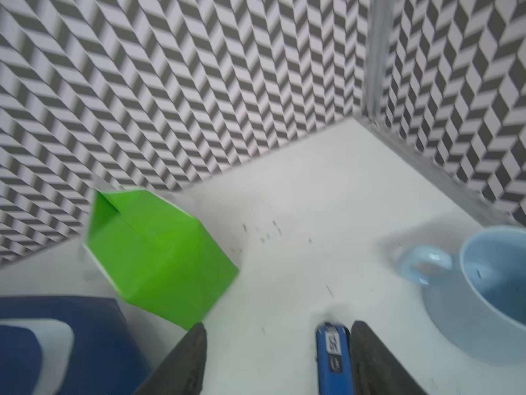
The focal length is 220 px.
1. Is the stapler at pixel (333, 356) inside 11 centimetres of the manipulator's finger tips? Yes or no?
no
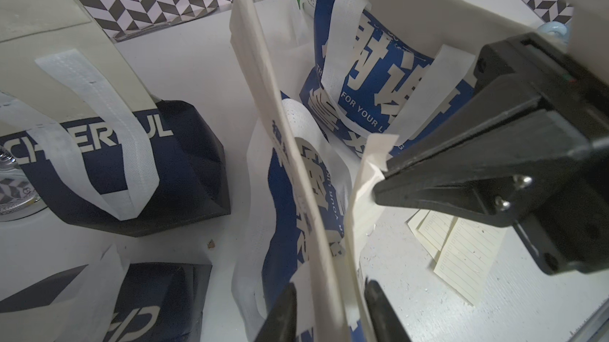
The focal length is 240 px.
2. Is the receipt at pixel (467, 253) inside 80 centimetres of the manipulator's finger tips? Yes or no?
yes
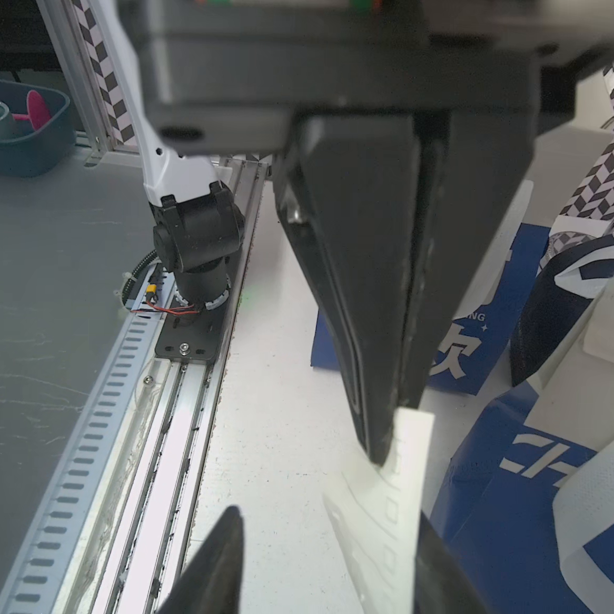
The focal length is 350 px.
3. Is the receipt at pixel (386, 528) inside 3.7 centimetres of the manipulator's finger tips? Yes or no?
yes
